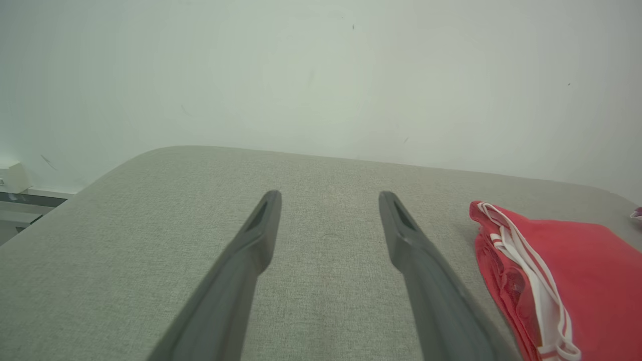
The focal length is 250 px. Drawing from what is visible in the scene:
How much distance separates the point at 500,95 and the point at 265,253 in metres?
0.738

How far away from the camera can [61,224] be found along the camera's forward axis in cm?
26.6

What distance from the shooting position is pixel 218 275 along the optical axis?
69 millimetres

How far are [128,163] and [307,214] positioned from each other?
0.346m

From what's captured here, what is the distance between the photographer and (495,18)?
513mm

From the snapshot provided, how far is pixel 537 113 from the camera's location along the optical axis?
24.26 inches

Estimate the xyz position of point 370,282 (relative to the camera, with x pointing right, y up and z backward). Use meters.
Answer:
(0.046, -0.086, -0.228)

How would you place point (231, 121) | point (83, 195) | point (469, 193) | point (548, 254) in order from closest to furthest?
1. point (548, 254)
2. point (83, 195)
3. point (469, 193)
4. point (231, 121)

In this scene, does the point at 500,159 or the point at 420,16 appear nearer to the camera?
the point at 420,16

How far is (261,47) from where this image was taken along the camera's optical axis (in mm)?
542

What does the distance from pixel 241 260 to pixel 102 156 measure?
2.772 ft

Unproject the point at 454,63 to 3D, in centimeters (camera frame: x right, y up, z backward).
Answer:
(31.0, 29.9, -55.8)

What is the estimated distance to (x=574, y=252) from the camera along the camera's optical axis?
234 millimetres

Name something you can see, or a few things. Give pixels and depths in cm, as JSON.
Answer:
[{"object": "garment", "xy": [572, 280], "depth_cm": 21.4}]

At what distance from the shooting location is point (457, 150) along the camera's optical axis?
666 mm

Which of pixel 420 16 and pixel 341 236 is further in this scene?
pixel 420 16

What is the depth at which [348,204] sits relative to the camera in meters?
0.322

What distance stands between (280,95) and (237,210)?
1.290ft
